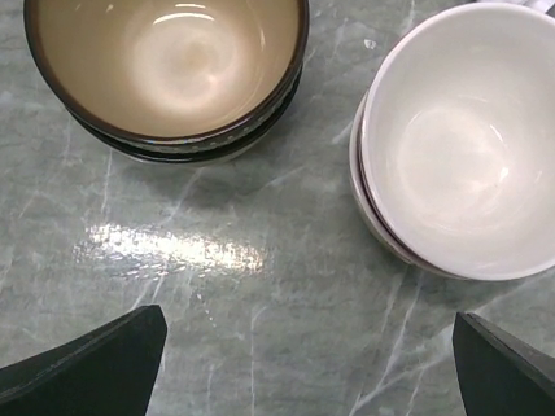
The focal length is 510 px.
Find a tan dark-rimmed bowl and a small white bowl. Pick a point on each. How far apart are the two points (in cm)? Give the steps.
Tan dark-rimmed bowl: pixel (169, 47), depth ≈ 25.0 cm
Small white bowl: pixel (494, 138), depth ≈ 26.2 cm
Offset across the image ≈ 17.0 cm
Depth offset = 26.2 − 25.0 = 1.2 cm
Distance = √(offset across the image² + depth offset²) = √(17.0² + 1.2²) = 17.0 cm
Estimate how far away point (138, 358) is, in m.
0.130
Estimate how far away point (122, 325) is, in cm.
12.5
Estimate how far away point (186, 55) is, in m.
0.252
